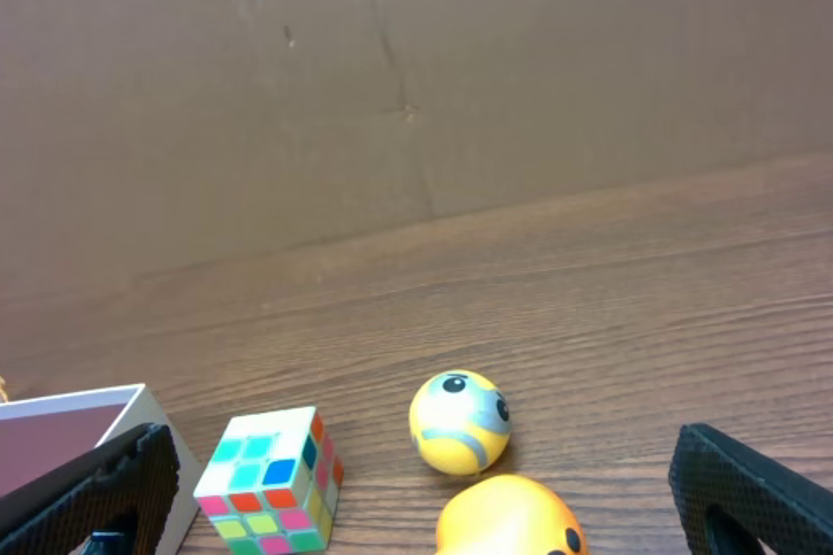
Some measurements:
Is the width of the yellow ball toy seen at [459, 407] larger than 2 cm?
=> Yes
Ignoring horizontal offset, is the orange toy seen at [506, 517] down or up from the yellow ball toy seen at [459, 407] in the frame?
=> Down
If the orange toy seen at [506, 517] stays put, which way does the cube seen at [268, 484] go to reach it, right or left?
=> Right
